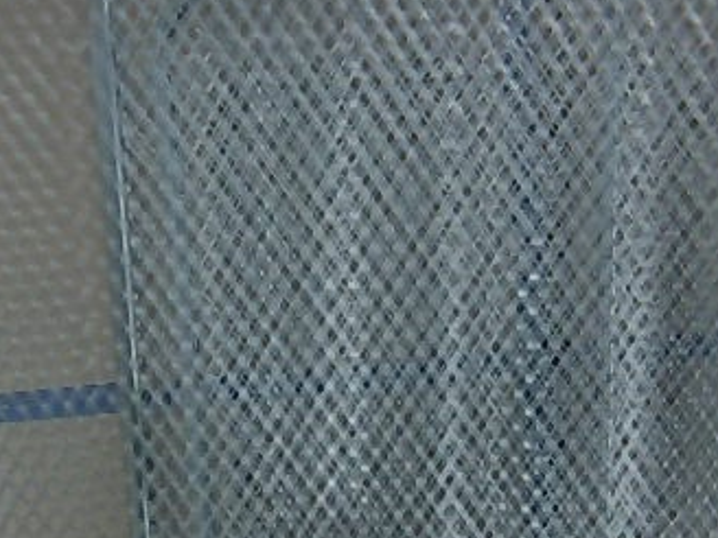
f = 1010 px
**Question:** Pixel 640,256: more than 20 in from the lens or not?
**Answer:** Nope.

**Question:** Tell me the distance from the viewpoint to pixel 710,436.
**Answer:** It's 13.0 in away.

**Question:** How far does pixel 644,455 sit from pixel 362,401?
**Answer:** Around 3.6 in, point to point.

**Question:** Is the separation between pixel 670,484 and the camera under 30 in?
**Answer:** Yep.

